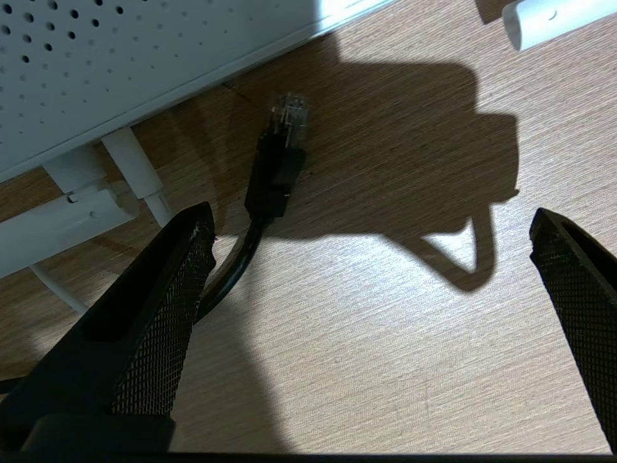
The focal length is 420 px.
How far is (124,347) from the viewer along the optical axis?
7.1 centimetres

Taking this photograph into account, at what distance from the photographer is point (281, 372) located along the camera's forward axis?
6.80 inches

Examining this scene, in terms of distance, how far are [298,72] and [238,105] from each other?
0.02 metres

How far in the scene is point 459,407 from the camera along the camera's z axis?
174mm

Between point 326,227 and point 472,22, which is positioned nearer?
point 472,22

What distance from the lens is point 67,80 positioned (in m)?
0.10

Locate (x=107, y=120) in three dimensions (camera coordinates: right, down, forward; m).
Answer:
(-0.048, -0.026, 0.103)

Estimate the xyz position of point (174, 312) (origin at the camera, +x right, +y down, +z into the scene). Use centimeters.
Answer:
(-2.8, 1.7, 9.0)

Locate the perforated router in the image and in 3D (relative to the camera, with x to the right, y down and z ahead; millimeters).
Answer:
[54,63], at (-56, -37, 97)

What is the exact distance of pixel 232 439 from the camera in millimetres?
188

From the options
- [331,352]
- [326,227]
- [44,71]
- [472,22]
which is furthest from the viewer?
[331,352]

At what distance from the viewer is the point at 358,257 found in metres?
0.15

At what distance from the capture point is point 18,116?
0.336 feet

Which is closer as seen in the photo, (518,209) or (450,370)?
(518,209)

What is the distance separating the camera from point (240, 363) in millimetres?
172

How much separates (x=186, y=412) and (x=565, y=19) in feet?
0.64

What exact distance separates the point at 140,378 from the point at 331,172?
0.291 feet

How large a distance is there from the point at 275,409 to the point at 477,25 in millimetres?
164
